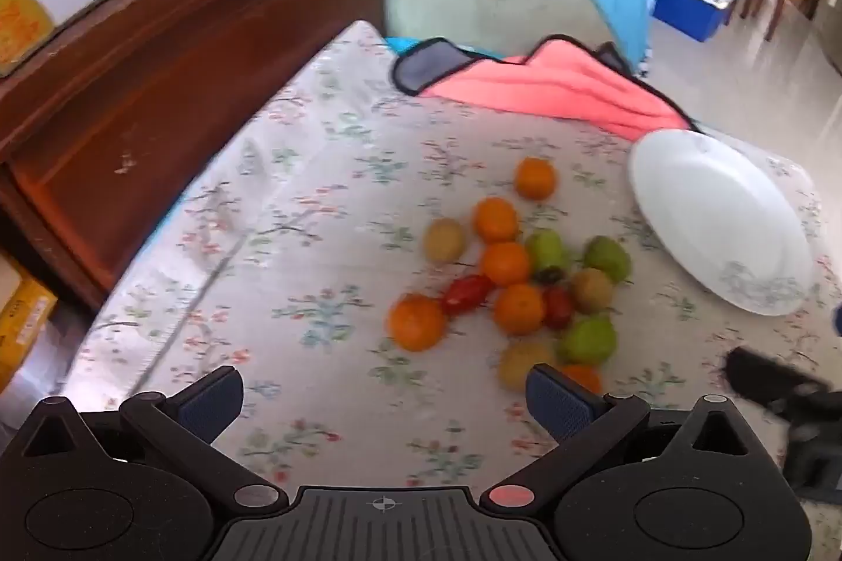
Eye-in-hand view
> Of the two sideways gaps around the flowered cloth seen at x=275, y=270, is the gap to the left border the larger one?
no
> Does the part of the flowered cloth seen at x=275, y=270 lie within pixel columns 0 to width / 2?
yes
